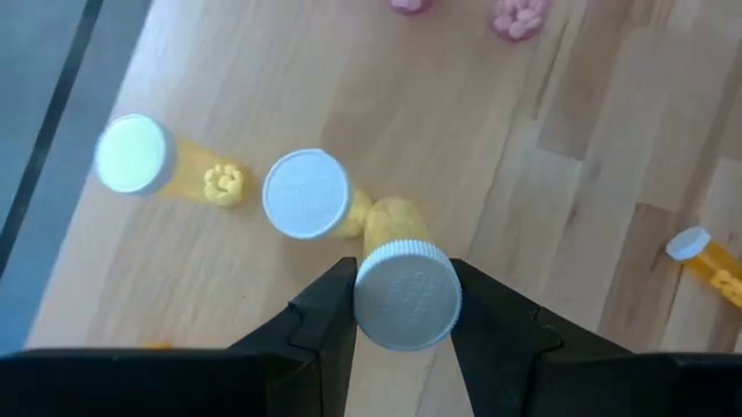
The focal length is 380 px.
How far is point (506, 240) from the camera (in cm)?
29.7
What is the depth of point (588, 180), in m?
0.290
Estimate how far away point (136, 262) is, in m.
0.185
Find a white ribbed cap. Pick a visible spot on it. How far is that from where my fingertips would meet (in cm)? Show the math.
Where the fingertips would meet: at (408, 277), depth ~ 11.0 cm
White ribbed cap: at (135, 151), depth ~ 12.1 cm
Forward = object depth - fingertip depth = 12.1 - 11.0 = 1.1 cm
Right of the fingertips ~ -8.8 cm
Down from the fingertips ~ -3.9 cm
Distance = sqrt(forward**2 + right**2 + down**2) = sqrt(1.1**2 + (-8.8)**2 + (-3.9)**2) = 9.7 cm
